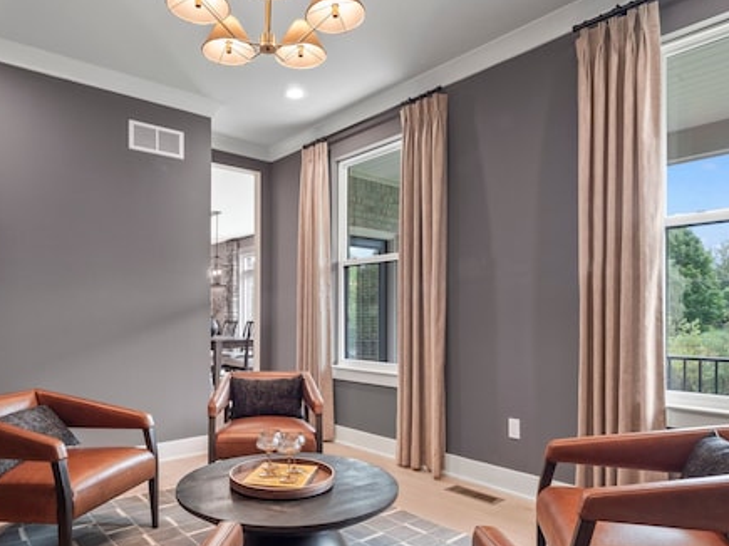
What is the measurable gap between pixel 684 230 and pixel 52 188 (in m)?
3.91

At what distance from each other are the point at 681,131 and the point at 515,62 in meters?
1.10

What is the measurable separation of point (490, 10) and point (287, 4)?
3.91 ft

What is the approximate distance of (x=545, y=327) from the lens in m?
3.27

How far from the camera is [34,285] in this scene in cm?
342

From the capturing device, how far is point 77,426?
109 inches

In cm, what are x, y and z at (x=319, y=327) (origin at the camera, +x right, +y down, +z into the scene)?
(-42, 50, 471)

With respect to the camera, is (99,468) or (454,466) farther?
(454,466)

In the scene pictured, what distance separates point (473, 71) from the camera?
376 cm

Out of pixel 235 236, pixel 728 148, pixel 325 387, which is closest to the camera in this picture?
pixel 728 148

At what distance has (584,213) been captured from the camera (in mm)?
3016

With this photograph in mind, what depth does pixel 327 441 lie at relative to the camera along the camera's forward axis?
4605mm

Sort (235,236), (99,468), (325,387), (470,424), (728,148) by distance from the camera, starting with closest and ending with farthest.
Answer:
1. (99,468)
2. (728,148)
3. (470,424)
4. (325,387)
5. (235,236)

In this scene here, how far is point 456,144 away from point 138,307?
8.69 ft

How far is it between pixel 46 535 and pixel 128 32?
2981 millimetres

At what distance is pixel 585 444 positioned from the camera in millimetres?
2158

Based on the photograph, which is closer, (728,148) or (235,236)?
(728,148)

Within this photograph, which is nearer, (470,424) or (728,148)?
(728,148)

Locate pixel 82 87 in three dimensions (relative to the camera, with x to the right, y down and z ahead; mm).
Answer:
(-2043, -1330, 3761)

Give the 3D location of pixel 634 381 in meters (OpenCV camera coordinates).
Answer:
(1.35, 0.56, 2.73)

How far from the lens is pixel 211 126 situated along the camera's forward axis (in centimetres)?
470

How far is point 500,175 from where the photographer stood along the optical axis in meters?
3.57

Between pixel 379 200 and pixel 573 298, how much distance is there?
6.73ft
